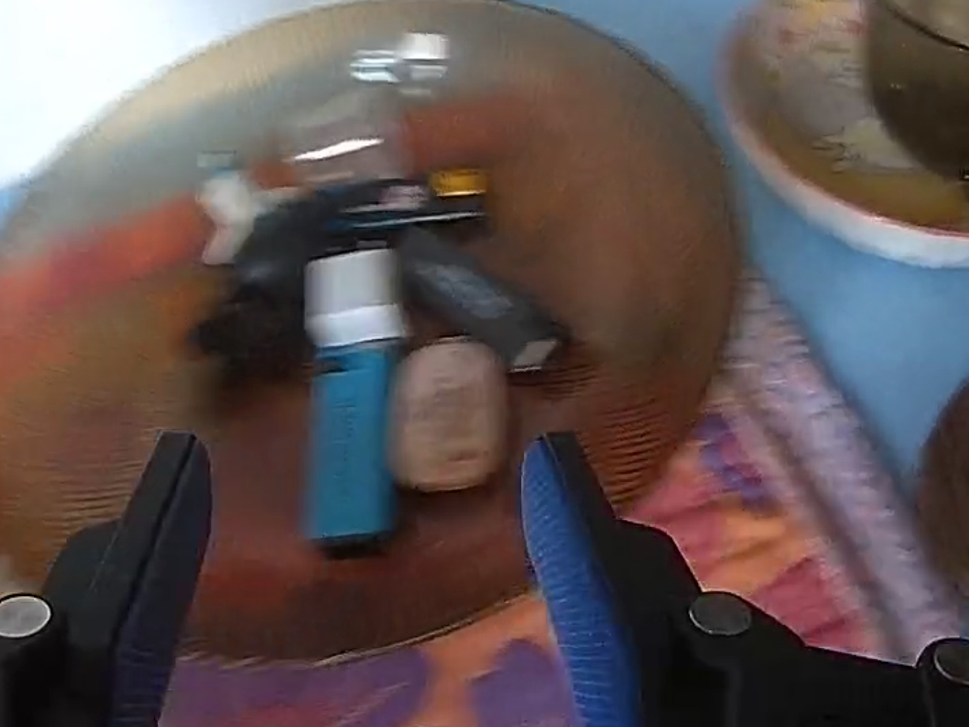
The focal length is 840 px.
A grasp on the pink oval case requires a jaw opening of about 4 centimeters.
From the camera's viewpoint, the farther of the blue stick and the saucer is the saucer.
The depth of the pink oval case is 28 centimeters.
